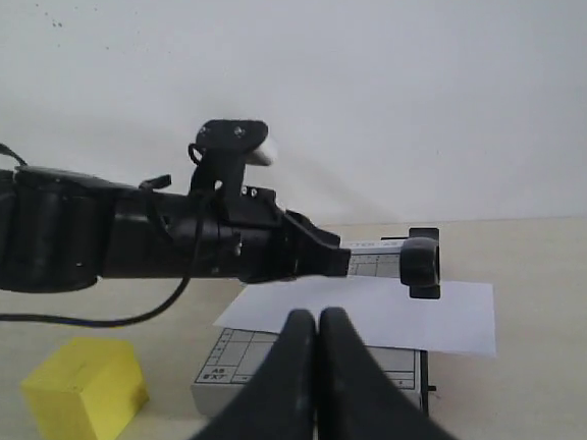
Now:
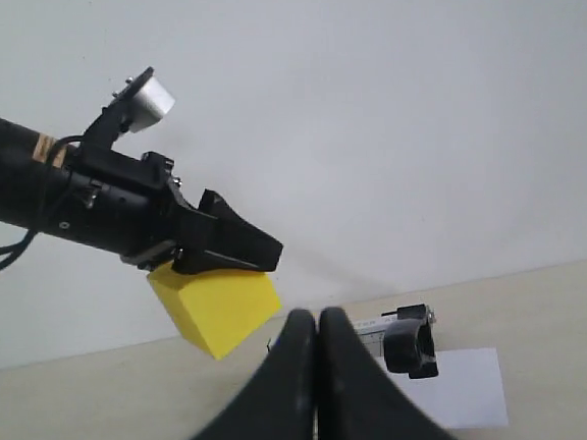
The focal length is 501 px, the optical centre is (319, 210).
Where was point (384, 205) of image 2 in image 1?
[403, 130]
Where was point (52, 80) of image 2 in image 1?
out of view
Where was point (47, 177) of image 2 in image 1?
moved
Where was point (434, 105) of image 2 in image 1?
[475, 29]
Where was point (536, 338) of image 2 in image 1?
[534, 281]
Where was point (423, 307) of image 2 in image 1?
[436, 230]
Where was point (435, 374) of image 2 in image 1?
[437, 297]
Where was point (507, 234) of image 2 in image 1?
[522, 177]
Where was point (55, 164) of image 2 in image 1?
moved
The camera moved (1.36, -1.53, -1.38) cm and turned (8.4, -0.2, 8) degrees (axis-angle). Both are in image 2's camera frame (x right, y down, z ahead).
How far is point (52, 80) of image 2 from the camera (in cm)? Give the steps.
In image 1: out of view, so can't triangulate
Depth by eye ≈ 67.8 cm
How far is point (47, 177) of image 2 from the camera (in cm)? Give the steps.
In image 1: it moved, so can't triangulate
Depth by eye ≈ 27.6 cm
